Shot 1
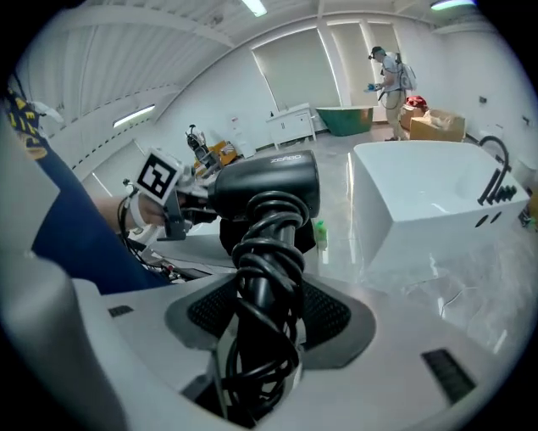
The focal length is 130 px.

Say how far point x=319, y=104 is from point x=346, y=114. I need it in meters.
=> 0.88 meters.
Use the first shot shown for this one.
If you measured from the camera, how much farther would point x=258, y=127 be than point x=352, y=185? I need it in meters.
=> 1.71 meters.
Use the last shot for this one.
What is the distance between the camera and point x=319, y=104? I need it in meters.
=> 2.38 meters.
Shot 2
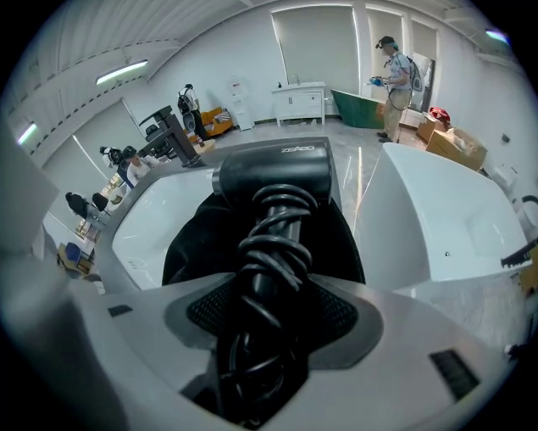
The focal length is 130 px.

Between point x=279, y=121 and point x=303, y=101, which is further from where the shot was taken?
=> Point x=279, y=121.
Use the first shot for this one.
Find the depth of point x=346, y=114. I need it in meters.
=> 1.92 meters.
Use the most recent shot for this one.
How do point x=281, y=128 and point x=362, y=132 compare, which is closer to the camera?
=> Point x=362, y=132.
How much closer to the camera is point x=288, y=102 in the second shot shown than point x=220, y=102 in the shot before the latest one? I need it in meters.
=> 0.64 meters.
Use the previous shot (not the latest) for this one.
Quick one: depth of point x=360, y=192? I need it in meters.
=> 0.83 meters.
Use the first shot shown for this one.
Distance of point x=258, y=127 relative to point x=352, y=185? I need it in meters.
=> 2.97 meters.
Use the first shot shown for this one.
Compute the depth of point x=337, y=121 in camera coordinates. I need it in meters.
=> 2.08 meters.
